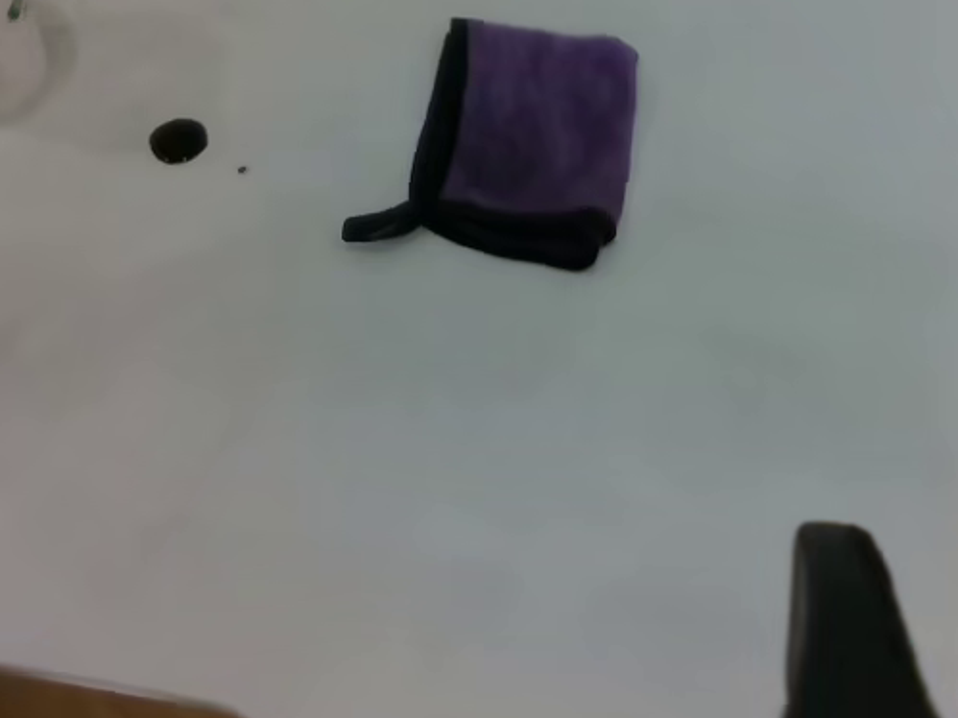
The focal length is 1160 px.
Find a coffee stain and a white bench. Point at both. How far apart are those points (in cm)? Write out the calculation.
Coffee stain: pixel (177, 141), depth ≈ 58.1 cm
White bench: pixel (855, 198), depth ≈ 59.5 cm
Gap in the image plane ≈ 34.0 cm
Depth gap = 59.5 − 58.1 = 1.4 cm
Distance = √(gap in the image plane² + depth gap²) = √(34.0² + 1.4²) = 34.0 cm
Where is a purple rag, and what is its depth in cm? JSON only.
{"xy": [528, 141], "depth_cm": 58.1}
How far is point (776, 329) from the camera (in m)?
0.556
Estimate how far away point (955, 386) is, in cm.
54.9
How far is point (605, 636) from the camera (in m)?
0.483
